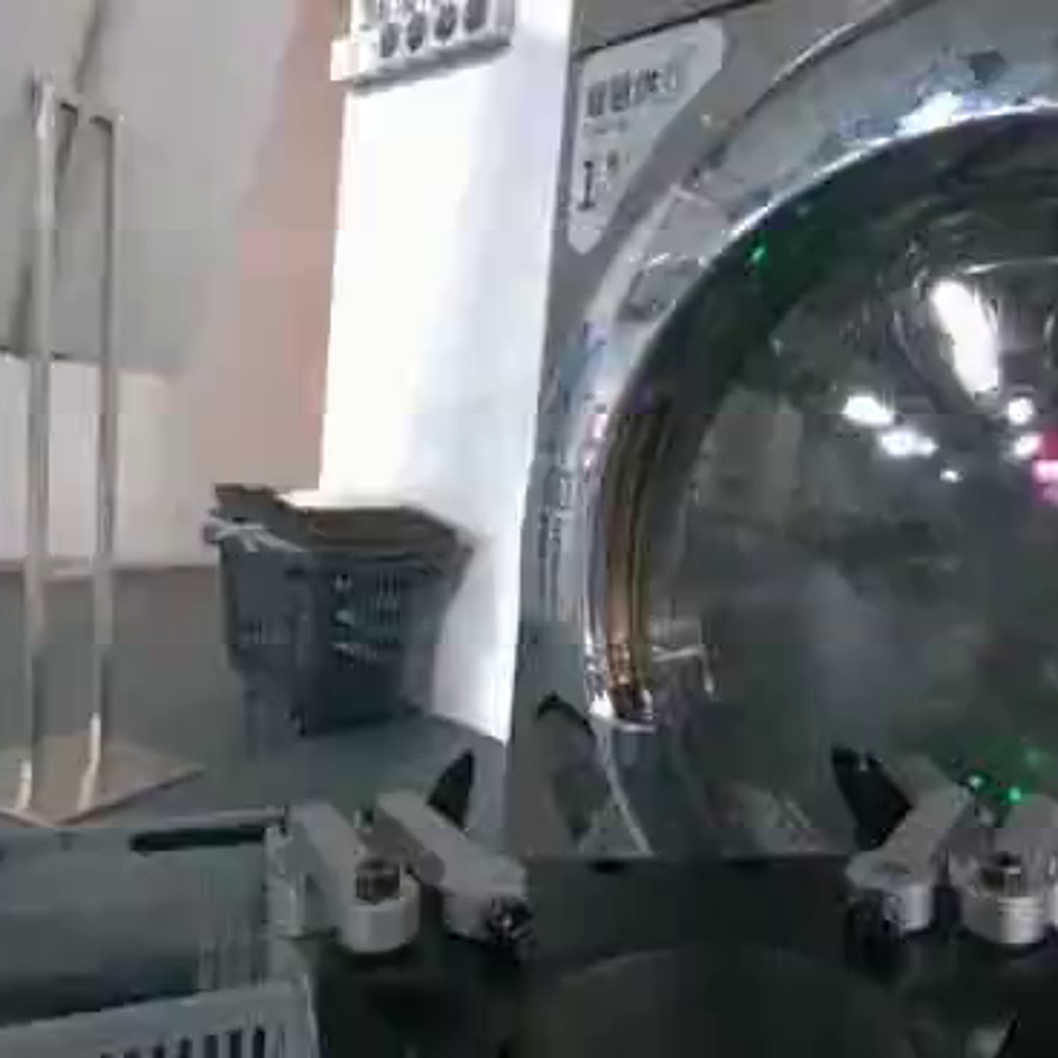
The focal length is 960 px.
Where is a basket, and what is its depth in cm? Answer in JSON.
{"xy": [340, 573], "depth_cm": 167.0}
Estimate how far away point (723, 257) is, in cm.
52.0
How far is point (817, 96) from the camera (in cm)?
48.2
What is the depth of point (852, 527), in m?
0.543
